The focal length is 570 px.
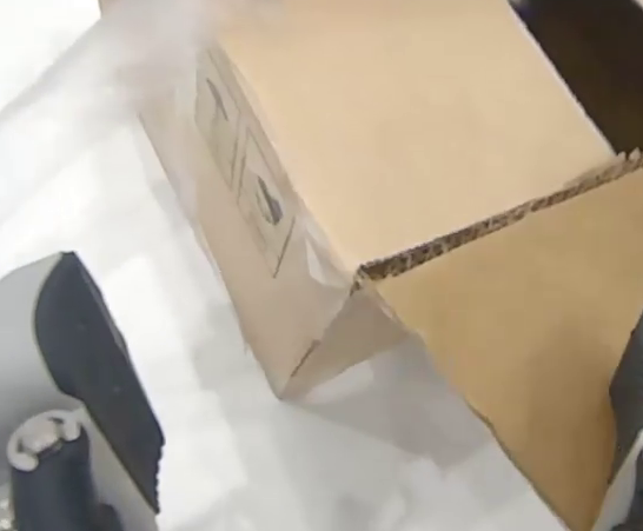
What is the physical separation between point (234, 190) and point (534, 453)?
139mm

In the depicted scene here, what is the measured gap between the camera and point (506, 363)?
0.125m

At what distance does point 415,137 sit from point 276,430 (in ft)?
0.576

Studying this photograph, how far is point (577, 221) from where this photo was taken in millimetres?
163

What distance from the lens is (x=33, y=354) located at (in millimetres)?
82

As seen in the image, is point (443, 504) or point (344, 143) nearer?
point (344, 143)

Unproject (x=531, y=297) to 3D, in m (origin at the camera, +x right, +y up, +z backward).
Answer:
(0.055, -0.008, -0.143)

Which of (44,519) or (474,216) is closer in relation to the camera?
(44,519)

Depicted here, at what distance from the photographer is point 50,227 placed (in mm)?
305

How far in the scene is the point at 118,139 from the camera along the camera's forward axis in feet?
1.096

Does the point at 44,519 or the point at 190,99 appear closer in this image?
the point at 44,519

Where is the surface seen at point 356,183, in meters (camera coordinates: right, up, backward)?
(0.010, 0.023, -0.160)

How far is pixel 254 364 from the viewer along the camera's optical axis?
297 mm

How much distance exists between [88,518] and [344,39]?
0.156 m

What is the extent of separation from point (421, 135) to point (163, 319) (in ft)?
0.595

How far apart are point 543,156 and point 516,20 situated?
0.195 ft

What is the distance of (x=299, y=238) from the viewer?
6.59 inches

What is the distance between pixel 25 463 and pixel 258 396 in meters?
0.220

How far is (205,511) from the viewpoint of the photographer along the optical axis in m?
0.265

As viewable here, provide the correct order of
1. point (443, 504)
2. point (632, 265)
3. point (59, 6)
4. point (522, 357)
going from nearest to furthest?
point (522, 357) → point (632, 265) → point (443, 504) → point (59, 6)

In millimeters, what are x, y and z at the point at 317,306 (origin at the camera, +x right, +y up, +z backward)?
(-1, -13, -177)

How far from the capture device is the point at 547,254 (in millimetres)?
154

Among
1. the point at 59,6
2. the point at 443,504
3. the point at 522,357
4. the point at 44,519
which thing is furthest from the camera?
the point at 59,6
